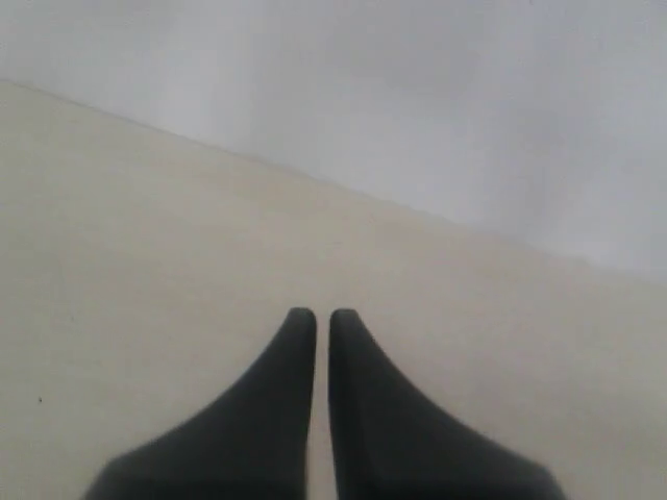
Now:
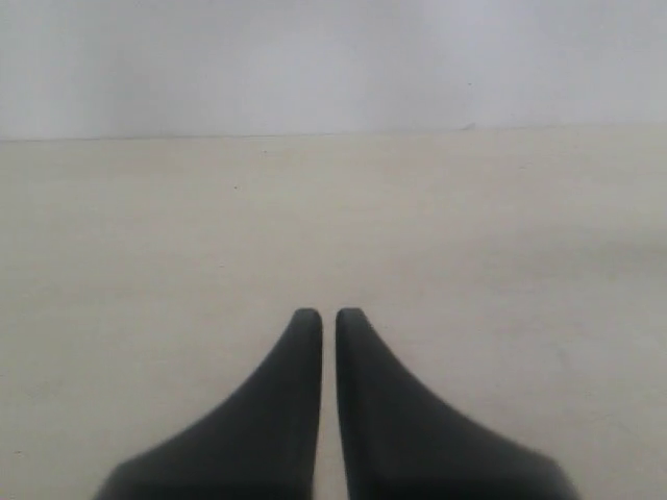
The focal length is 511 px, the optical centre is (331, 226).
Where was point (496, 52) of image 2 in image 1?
[639, 214]
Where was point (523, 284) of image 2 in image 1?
[615, 484]
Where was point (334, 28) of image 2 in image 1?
[482, 142]
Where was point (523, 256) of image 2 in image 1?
[620, 449]
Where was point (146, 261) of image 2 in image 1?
[237, 314]
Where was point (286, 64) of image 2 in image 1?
[423, 159]
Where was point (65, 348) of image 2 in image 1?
[141, 383]
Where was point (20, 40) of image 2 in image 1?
[195, 67]
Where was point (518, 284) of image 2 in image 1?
[609, 482]
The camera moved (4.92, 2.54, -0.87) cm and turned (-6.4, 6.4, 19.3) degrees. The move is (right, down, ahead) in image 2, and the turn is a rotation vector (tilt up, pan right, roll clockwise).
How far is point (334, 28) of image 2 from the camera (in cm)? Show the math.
Match in image 1: (482, 142)
Lens distortion: small
With the camera's turn undone = (482, 142) rotated by (6.4, -6.4, -19.3) degrees = (381, 49)
Parallax in x = 381 - 334 = 47 px
Pixels from centre = 381 - 331 = 50 px
Depth = (focal length × move right - pixels from centre × move ahead) / parallax = (511 × 4.92 - 50 × (-0.87)) / 47 = (2514.12 - (-43.5)) / 47 = 2557.62 / 47 = 54.4 cm
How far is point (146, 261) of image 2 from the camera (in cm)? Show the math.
Match in image 1: (237, 314)
Lens distortion: small
With the camera's turn undone = (237, 314) rotated by (6.4, -6.4, -19.3) degrees = (205, 294)
Parallax in x = 205 - 146 = 59 px
Pixels from centre = 205 - 331 = -126 px
Depth = (focal length × move right - pixels from centre × move ahead) / parallax = (511 × 4.92 - (-126) × (-0.87)) / 59 = (2514.12 - 109.62) / 59 = 2404.5 / 59 = 40.8 cm
